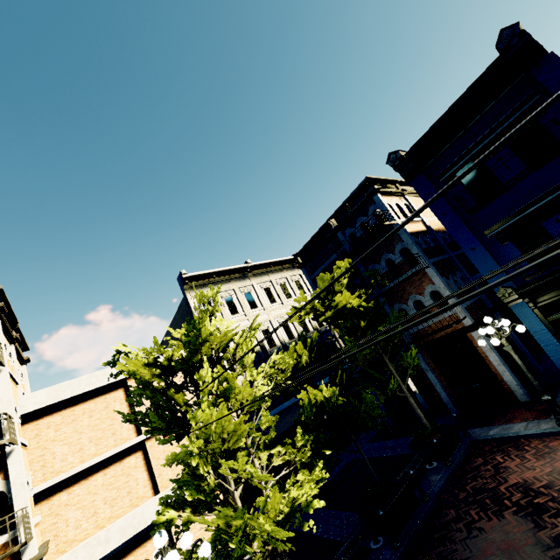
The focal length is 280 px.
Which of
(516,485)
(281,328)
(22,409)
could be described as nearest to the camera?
(516,485)

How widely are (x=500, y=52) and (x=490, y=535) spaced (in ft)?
47.2

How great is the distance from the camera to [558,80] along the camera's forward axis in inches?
350

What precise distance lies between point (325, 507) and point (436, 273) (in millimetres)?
10945

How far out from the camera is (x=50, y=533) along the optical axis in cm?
966

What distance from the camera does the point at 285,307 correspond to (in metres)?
21.2

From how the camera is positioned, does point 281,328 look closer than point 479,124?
No

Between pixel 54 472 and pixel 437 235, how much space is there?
66.5ft

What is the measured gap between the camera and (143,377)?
274 inches

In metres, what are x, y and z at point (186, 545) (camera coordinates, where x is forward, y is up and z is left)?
(5.12, -4.85, 1.70)

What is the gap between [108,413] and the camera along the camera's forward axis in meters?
12.1

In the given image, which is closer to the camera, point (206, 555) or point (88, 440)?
point (206, 555)

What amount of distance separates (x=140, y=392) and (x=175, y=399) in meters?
0.97

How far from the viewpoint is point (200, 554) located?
17.0ft

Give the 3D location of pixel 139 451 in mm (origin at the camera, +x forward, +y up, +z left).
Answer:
(11969, -7312, 6003)

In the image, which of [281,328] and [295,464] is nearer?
[295,464]

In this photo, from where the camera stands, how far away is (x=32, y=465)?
1027cm

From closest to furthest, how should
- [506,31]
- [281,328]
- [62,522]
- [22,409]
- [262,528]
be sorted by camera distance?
1. [262,528]
2. [506,31]
3. [62,522]
4. [22,409]
5. [281,328]

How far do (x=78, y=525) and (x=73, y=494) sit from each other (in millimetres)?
993

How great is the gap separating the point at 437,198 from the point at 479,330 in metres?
10.6

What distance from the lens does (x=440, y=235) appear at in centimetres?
1614

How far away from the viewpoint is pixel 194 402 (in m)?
7.10

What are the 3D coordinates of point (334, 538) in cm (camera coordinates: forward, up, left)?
(896, -827, -175)
